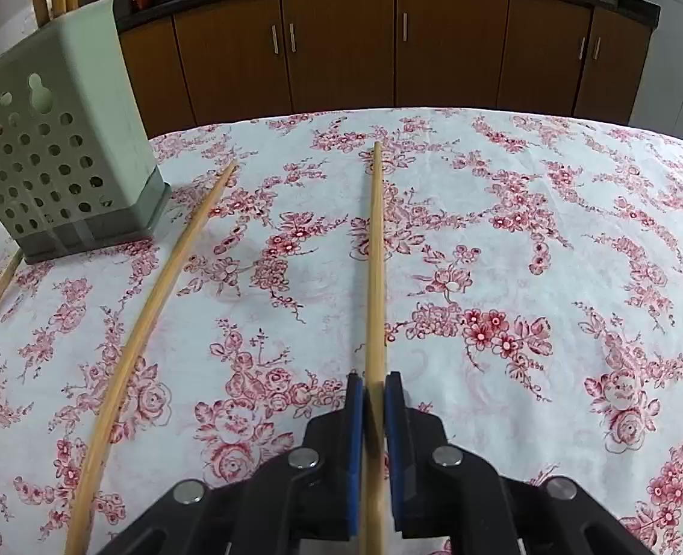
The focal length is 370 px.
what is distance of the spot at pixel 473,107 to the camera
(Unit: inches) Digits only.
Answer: 49.7
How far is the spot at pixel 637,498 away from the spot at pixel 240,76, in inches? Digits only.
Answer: 54.7
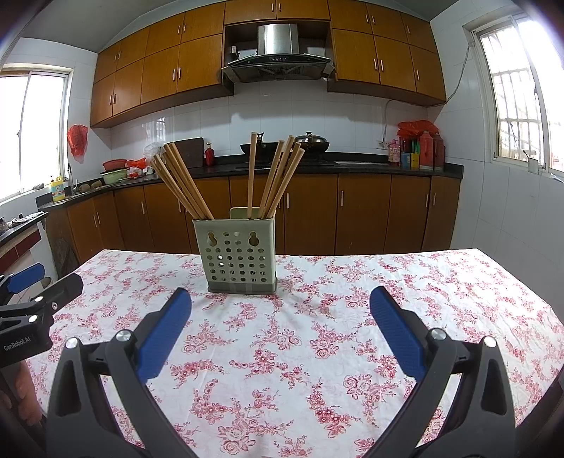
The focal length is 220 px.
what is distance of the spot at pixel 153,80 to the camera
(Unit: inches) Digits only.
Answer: 52.0
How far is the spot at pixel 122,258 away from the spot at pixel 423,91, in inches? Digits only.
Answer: 89.3
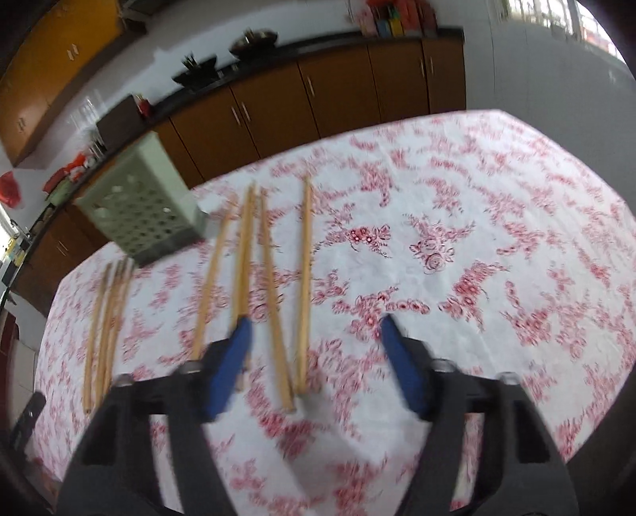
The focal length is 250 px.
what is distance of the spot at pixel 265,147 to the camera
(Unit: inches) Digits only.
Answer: 50.9
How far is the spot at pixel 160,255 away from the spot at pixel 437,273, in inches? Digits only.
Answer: 12.8
